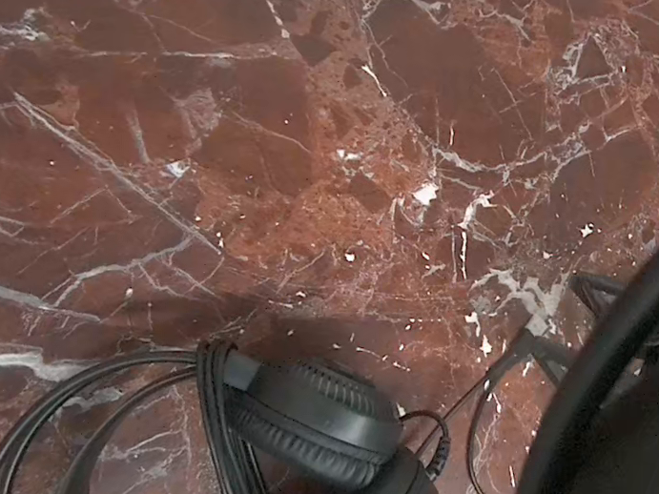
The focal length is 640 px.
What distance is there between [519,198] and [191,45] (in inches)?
10.51

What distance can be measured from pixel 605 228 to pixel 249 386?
340mm

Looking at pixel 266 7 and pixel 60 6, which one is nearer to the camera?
pixel 60 6

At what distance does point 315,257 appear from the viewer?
0.484 m

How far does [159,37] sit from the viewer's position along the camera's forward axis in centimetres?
48.1

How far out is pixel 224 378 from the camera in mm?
399

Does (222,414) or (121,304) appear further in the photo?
(121,304)

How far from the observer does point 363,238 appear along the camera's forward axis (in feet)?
1.624

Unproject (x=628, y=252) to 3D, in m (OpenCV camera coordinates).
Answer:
(0.276, 0.005, 0.554)

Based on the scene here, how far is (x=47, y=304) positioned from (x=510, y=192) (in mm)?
328

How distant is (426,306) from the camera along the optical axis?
49.9 centimetres

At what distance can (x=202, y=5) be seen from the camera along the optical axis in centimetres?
49.1

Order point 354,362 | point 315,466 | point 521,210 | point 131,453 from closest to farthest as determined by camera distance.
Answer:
point 315,466, point 131,453, point 354,362, point 521,210

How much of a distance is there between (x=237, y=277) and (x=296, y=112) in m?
0.119

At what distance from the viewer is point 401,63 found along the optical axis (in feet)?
1.713

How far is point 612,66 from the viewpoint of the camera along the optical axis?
578 mm

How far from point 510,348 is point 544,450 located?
44.9 centimetres

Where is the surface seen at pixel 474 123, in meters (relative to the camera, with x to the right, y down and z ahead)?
(0.121, -0.098, 0.532)

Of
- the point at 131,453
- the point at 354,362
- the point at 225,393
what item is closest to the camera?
the point at 225,393

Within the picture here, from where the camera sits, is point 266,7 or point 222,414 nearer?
point 222,414

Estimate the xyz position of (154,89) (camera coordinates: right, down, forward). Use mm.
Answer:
(-106, -97, 476)

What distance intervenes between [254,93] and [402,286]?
0.166 m

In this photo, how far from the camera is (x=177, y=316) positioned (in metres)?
0.460
